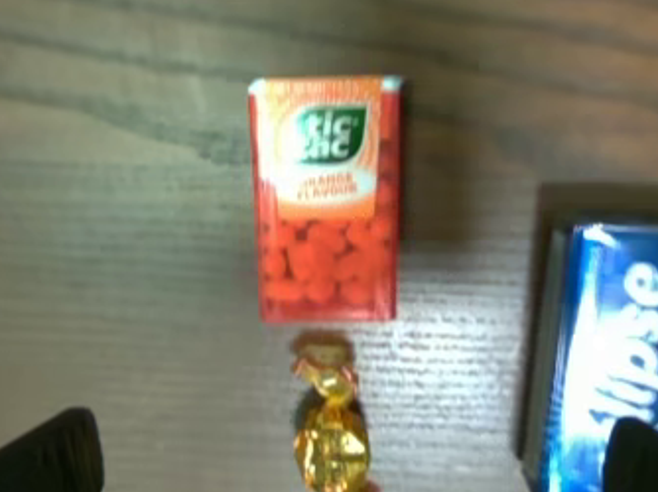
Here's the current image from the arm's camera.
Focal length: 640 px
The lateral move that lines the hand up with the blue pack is 66 millimeters right.
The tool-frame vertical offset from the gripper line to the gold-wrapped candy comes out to 66 millimeters down.
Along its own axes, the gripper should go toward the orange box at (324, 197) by 9 millimeters left and 8 millimeters up.
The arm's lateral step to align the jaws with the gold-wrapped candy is 5 millimeters left.
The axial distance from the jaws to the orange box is 75 millimeters.
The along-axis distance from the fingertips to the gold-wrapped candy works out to 57 millimeters.
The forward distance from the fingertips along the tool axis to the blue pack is 60 millimeters.
